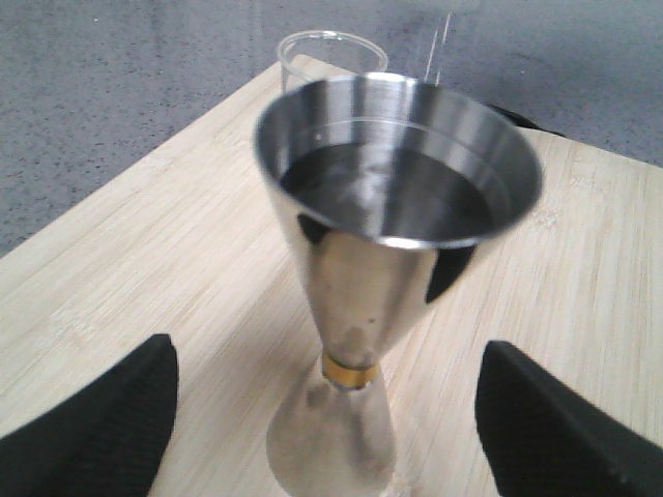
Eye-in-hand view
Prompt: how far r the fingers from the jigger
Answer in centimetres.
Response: 4.7 cm.

